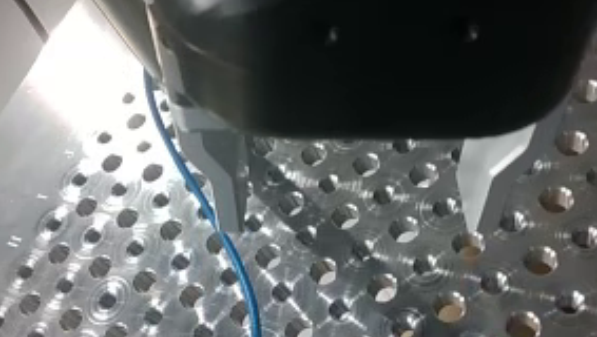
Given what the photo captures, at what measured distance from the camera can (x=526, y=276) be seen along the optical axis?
0.583 ft

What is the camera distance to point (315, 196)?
214 mm

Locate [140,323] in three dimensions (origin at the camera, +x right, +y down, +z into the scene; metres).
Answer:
(-0.052, 0.051, 0.210)

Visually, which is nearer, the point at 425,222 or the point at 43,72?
the point at 425,222

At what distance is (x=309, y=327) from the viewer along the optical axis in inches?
7.52

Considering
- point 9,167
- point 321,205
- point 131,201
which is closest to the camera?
point 321,205

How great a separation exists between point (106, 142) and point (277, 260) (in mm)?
97

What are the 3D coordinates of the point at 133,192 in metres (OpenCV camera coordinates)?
(-0.062, 0.009, 0.241)

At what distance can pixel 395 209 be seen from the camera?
0.661 ft

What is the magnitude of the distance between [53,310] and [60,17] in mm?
171

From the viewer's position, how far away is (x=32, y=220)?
249 millimetres

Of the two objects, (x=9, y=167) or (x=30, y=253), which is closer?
(x=30, y=253)

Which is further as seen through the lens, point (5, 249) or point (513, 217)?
point (5, 249)

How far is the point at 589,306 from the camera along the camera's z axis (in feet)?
0.554

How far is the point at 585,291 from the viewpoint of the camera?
17.1 cm

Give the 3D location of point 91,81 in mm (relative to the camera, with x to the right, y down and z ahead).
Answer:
(-89, -38, 282)

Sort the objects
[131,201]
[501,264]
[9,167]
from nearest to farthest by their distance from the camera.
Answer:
[501,264]
[131,201]
[9,167]

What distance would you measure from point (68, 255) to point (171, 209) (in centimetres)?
4.2

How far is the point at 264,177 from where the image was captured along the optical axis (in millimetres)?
224

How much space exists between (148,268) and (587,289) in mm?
139

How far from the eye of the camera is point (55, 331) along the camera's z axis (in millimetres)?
219

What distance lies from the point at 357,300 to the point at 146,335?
7.1cm

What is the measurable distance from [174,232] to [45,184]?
0.221 feet
